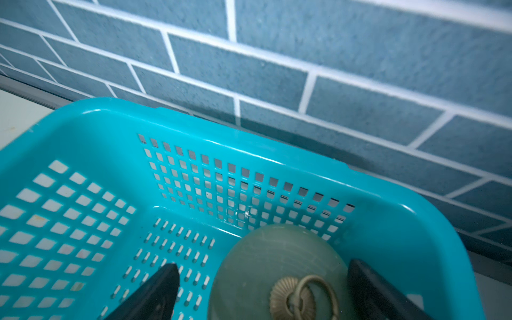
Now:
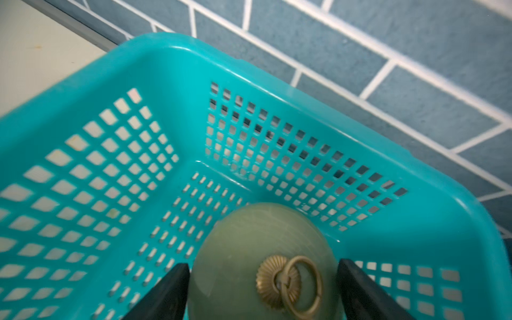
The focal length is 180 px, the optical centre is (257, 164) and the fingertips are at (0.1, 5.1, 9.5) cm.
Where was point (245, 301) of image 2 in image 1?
out of view
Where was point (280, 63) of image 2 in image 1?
[218, 95]
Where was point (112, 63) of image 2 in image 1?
[22, 143]
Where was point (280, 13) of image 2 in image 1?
[198, 53]
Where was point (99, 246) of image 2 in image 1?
out of view
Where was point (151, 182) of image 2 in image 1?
[105, 241]
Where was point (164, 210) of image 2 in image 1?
[125, 265]
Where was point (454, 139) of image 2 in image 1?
[406, 135]
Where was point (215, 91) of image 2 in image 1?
[143, 141]
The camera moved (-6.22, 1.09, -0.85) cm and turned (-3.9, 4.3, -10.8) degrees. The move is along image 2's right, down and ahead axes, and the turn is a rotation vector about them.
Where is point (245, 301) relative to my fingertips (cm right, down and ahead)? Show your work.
Match in image 1: out of view, so can't triangulate
Depth ≈ 7.4 cm
Right of the camera ≈ -0.5 cm
Down from the camera ≈ 5.3 cm
Offset = (right, down, depth) − fingertips = (-0.5, 5.3, 7.4) − (0.1, 5.1, 9.5) = (-0.6, 0.2, -2.1) cm
Would closing now pinch that exact spot? yes
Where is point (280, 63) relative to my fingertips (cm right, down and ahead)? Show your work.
Match in image 1: (218, 95)
Lens distortion: small
With the camera's turn undone = (218, 95) rotated by (3.9, -4.3, 10.8) degrees = (218, 72)
Disparity in x = 218 − 280 = -62 px
Pixels from centre = 218 − 257 = -39 px
Depth = (focal length × move right − pixels from centre × move ahead) ÷ disparity = (180 × (-6.22) − (-39) × (-0.85)) ÷ (-62) = (-1119.6 − 33.15) ÷ (-62) = -1152.75 ÷ (-62) = 18.6 cm
Right of the camera ≈ 2.5 cm
Down from the camera ≈ -9.8 cm
Offset = (right, down, depth) − fingertips = (2.5, -9.8, 18.6) − (0.1, 5.1, 9.5) = (2.4, -14.9, 9.1) cm
Would closing now pinch that exact spot? no
